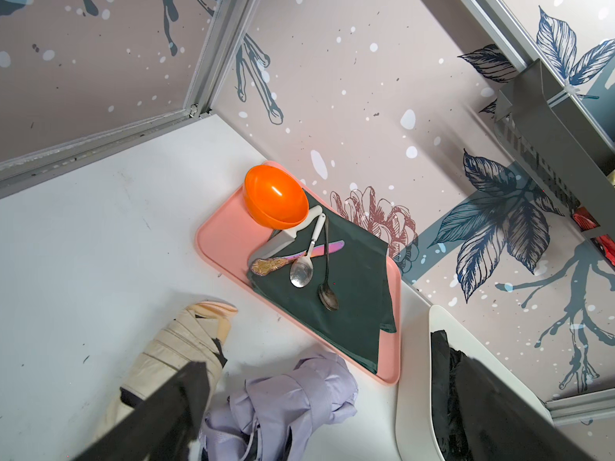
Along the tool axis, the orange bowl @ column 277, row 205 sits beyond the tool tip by 34.5 centimeters.
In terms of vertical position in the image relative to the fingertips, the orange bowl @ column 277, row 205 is further up.
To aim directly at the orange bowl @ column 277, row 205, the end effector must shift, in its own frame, down.
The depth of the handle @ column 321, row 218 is 52.4 centimeters.
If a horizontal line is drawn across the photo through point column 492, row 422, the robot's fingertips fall above it.
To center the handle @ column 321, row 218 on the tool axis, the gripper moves 2.5 centimeters left and 14.3 centimeters down.
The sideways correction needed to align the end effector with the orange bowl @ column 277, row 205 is 9.5 centimeters left.
